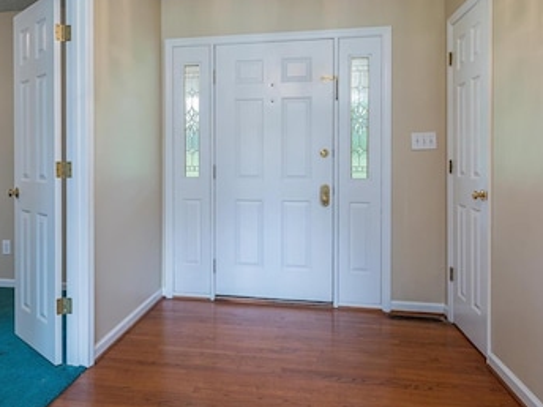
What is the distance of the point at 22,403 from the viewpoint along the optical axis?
2.08 meters

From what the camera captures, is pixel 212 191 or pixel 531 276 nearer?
pixel 531 276

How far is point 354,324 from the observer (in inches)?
134

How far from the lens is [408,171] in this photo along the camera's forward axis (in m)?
3.63

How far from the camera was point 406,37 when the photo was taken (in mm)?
3543

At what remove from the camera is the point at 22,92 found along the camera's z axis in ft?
8.59

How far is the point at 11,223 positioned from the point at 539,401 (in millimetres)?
3837

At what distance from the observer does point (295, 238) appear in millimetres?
3721

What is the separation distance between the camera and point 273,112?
3.64 m

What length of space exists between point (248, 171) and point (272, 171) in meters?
0.18

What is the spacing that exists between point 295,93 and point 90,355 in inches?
90.9

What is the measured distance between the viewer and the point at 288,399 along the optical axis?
2.32 meters

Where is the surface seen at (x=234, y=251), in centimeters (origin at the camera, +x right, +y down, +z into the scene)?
(-31, 37, 377)

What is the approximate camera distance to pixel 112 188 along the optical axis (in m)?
2.78

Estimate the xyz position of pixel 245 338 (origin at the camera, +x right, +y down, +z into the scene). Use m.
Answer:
(-0.18, 0.84, 3.05)

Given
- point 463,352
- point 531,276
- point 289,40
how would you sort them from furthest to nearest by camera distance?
point 289,40 → point 463,352 → point 531,276

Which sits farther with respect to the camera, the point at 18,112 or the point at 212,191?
the point at 212,191

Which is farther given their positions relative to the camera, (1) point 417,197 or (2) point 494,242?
(1) point 417,197

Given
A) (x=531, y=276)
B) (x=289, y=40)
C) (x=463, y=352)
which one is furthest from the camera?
(x=289, y=40)

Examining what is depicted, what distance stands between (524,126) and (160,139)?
2.42m

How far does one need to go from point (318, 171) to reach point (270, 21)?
1.20 m

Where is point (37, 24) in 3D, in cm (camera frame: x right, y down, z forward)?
(-134, -103, 248)

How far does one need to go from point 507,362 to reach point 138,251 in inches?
87.5
